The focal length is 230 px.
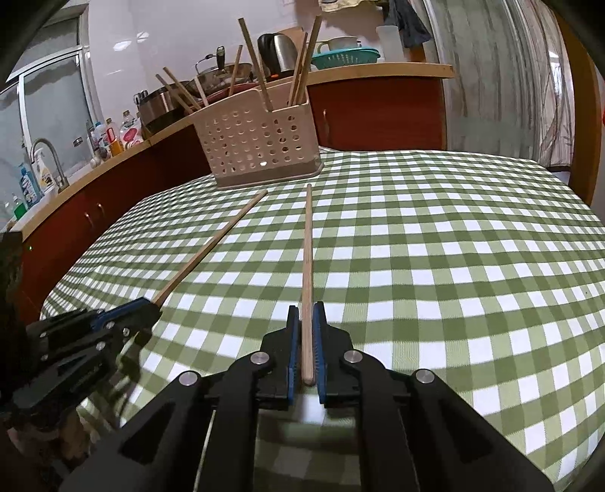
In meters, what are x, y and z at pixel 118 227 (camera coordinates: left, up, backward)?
(0.444, 0.068, -0.423)

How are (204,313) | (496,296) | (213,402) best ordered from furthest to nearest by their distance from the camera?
(204,313)
(496,296)
(213,402)

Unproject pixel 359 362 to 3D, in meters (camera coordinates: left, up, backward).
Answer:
(-0.020, -0.039, -0.077)

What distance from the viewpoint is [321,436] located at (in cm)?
7.9

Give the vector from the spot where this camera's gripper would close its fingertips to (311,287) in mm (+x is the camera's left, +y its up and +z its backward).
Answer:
(-4, 16, -21)

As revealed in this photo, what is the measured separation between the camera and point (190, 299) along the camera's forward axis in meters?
0.169

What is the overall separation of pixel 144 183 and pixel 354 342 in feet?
3.391

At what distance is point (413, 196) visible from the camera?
0.220m

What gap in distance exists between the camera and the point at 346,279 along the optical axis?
15.3cm

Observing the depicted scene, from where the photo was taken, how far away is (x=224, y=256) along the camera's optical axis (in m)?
0.207

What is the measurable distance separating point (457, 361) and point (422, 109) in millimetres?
639

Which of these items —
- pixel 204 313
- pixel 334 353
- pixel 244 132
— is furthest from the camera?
pixel 244 132

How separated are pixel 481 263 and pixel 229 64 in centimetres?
101.4

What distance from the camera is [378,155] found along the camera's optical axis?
1.129ft

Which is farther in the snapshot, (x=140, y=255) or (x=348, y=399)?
(x=140, y=255)

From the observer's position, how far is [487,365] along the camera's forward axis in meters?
0.079

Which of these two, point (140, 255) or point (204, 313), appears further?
point (140, 255)

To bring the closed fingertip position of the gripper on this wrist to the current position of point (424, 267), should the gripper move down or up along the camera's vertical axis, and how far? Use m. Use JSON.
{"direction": "up", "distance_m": 0.028}

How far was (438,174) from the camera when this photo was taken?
25.2 cm

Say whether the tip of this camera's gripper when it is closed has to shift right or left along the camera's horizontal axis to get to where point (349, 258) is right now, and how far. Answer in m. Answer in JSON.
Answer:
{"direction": "right", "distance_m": 0.032}

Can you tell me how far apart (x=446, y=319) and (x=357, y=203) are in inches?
6.03

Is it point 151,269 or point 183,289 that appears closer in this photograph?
point 183,289

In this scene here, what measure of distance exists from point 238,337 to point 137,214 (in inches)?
19.71

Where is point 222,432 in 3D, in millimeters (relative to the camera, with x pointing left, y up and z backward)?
(21, -47, -45)

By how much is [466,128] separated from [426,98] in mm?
952

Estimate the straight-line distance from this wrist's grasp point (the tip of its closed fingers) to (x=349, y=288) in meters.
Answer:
0.036

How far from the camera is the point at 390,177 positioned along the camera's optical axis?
0.267m
